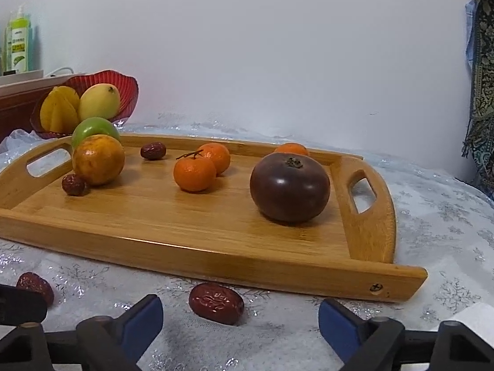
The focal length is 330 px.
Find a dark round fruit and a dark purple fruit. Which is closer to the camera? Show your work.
Dark round fruit: pixel (289, 185), depth ≈ 24.3 cm
Dark purple fruit: pixel (212, 301), depth ≈ 17.2 cm
Depths: 17.2 < 24.3
Closer: dark purple fruit
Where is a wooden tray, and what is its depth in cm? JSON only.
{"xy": [138, 221], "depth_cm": 25.2}
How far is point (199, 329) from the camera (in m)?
0.17
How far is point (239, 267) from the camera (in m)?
0.19
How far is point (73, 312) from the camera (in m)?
0.17
